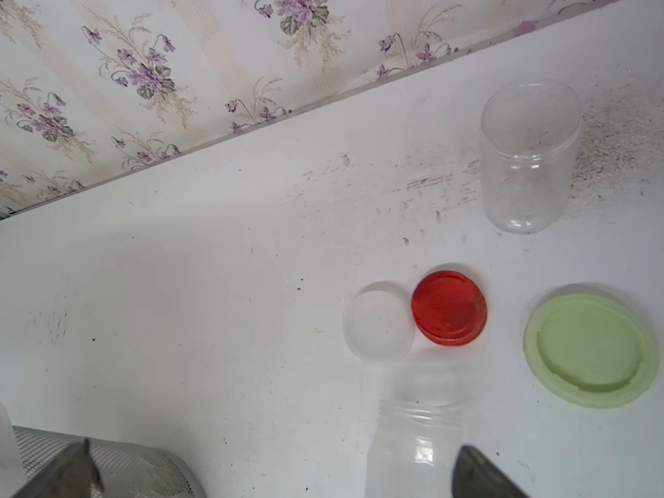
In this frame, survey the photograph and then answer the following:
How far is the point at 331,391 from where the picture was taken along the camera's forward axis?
0.39m

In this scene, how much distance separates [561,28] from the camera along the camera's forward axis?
47.7 cm

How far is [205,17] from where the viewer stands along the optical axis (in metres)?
0.47

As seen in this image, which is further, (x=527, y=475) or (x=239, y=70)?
(x=239, y=70)

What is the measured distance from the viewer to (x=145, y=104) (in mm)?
568

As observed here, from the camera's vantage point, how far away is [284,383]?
40.3cm

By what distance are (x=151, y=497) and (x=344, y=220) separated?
12.69 inches

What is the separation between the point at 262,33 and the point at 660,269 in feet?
1.53

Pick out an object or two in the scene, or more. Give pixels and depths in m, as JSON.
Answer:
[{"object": "upright empty jar", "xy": [527, 159], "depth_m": 0.301}]

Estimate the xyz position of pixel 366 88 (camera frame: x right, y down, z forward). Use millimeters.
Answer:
(42, -204, 545)

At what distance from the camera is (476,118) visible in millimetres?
463

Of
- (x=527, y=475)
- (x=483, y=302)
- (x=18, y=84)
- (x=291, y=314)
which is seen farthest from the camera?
(x=18, y=84)

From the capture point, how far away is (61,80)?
1.695 ft

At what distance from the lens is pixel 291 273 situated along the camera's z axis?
1.482ft

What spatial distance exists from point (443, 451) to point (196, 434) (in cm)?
24.8

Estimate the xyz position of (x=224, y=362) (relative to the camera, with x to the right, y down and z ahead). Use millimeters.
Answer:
(-125, 122, 433)

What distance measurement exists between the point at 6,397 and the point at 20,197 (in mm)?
398

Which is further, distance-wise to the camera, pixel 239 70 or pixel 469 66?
pixel 239 70
